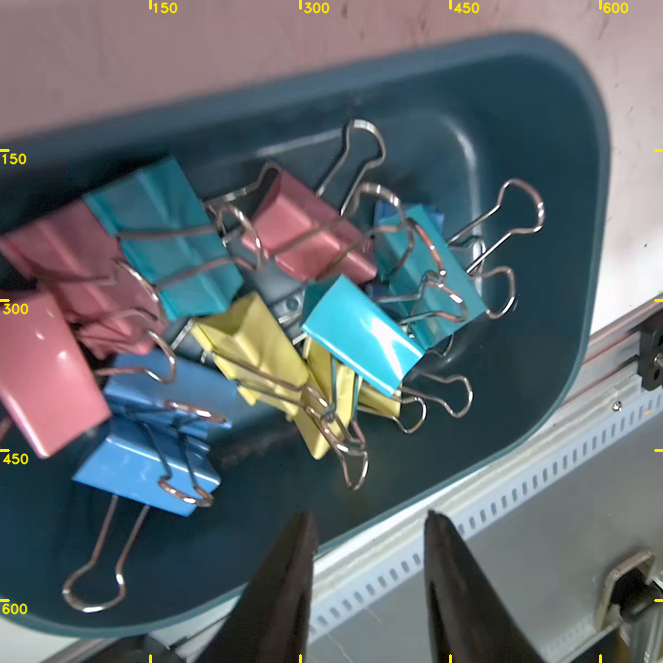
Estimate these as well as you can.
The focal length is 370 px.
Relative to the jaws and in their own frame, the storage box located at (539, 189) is 7.7cm to the right, 6.4cm up and 10.8cm forward.
